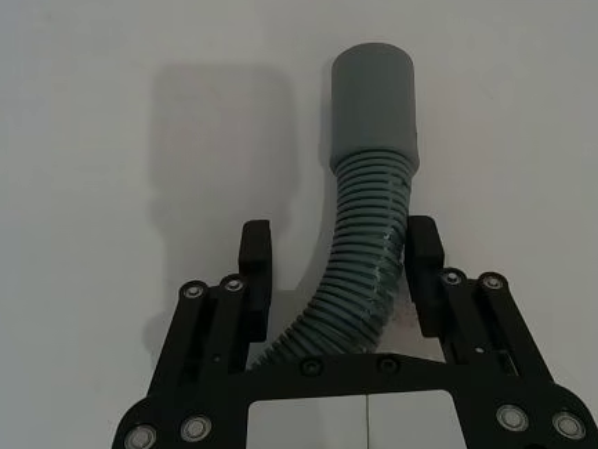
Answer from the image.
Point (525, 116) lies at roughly 19.5 cm from the camera.
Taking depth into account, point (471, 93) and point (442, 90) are 1.1 cm apart.
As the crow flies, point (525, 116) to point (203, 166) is 11.9 cm.
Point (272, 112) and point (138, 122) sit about 5.0 cm from each other.
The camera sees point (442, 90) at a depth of 20.1 cm.
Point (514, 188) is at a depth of 18.6 cm.
